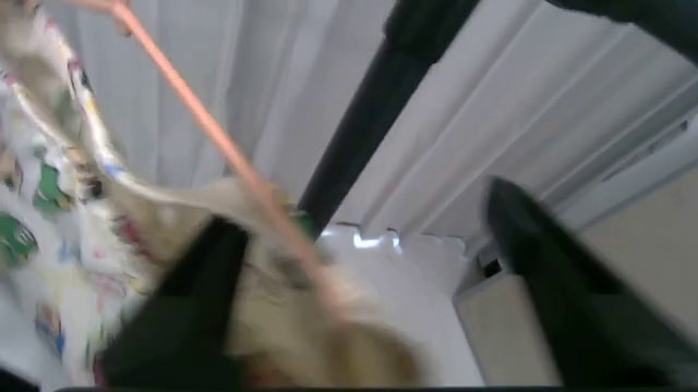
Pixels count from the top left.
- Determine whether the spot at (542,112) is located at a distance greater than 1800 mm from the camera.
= no
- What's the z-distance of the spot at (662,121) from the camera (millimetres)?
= 1021
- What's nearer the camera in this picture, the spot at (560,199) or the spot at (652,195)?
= spot at (652,195)
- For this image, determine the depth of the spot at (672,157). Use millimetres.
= 1021
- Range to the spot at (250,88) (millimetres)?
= 853
